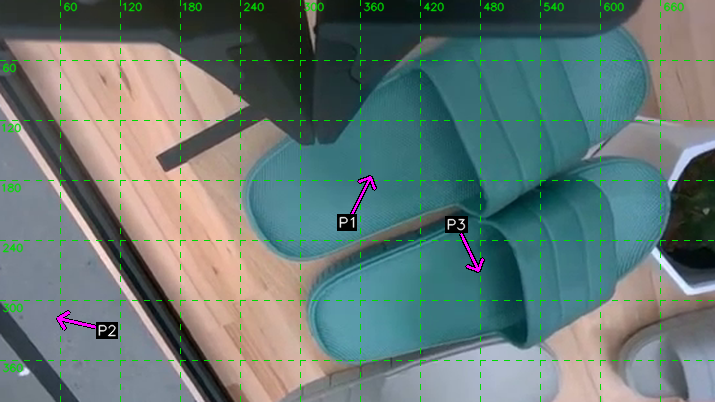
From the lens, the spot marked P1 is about 26.8cm away.
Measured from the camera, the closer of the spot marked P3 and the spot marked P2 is the spot marked P3.
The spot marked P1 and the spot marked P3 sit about 10.2cm from each other.
